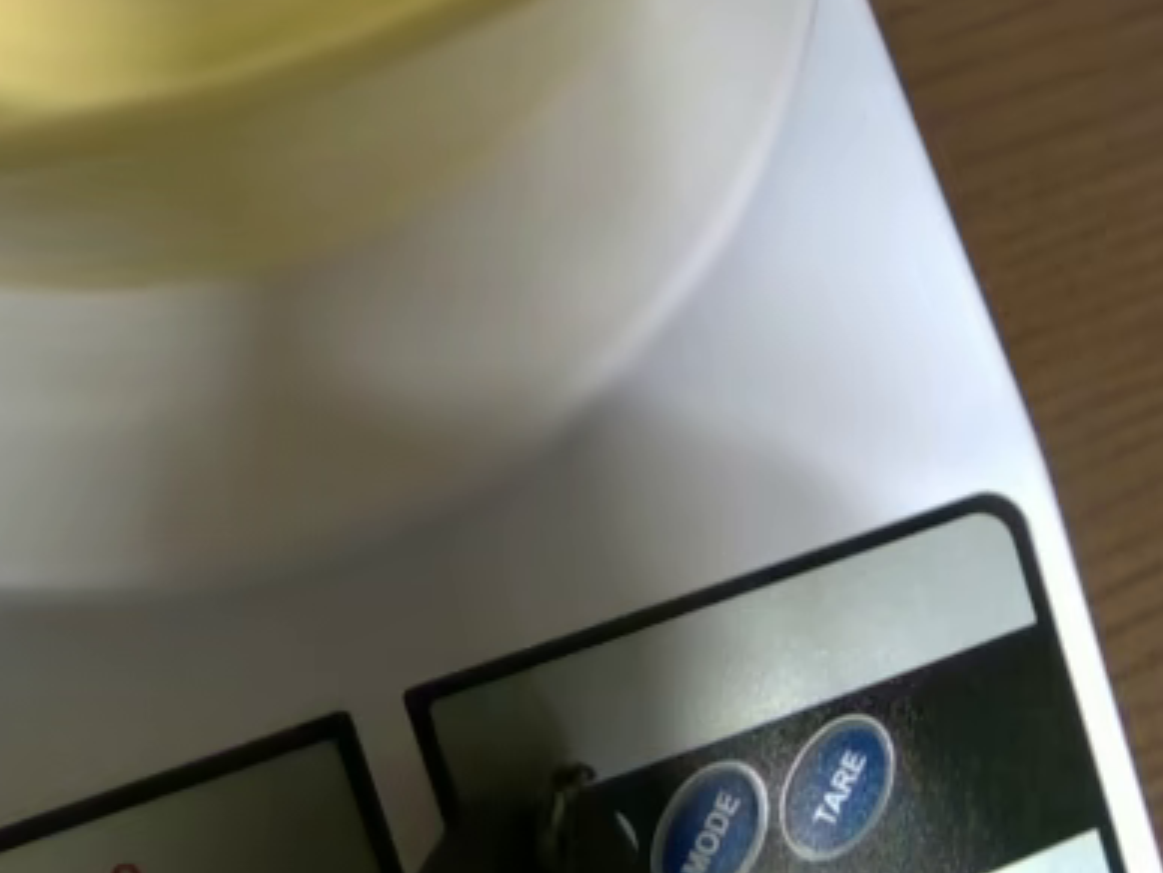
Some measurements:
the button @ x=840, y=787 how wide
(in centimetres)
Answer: 1.5 centimetres
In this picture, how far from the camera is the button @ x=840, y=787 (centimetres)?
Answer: 10.1 centimetres
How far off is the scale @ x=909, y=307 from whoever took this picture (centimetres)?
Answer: 10.5 centimetres
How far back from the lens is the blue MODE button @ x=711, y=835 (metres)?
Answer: 0.099 metres
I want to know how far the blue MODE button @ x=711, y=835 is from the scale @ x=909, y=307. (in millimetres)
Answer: 60 millimetres
